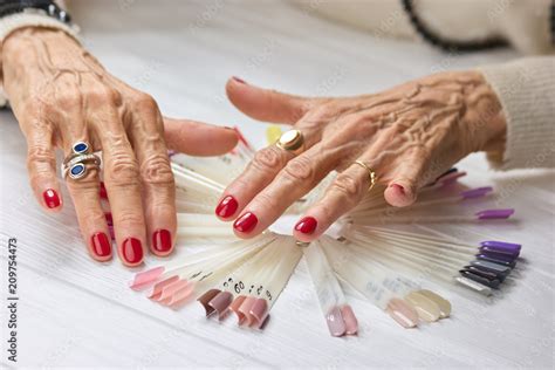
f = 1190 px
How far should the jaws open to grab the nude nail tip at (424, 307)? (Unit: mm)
12 millimeters
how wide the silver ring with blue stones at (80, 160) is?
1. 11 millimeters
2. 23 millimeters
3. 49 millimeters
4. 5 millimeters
2
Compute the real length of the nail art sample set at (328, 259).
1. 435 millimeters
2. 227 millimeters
2
